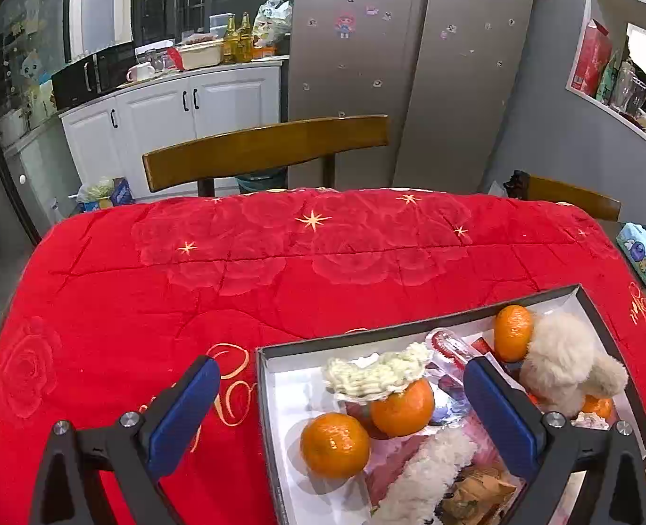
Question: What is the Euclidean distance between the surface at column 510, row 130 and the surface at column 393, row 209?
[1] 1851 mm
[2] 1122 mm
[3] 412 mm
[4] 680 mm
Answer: 2

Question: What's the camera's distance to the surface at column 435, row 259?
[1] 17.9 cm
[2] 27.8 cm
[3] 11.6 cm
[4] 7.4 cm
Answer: 2

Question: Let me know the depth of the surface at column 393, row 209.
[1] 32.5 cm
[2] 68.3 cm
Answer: 1

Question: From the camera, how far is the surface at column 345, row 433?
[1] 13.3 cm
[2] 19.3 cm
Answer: 1

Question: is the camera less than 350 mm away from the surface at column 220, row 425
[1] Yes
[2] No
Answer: 1

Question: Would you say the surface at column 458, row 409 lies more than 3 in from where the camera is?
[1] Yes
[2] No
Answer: 1

